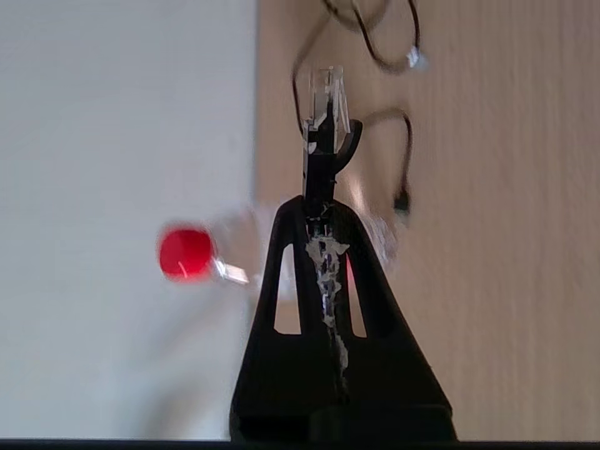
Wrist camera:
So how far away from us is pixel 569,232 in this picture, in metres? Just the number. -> 0.297
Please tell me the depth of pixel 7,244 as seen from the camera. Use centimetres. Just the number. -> 34.1
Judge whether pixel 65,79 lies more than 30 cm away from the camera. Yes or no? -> Yes.
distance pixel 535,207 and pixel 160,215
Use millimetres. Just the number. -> 360
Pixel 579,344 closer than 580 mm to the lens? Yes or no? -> Yes.
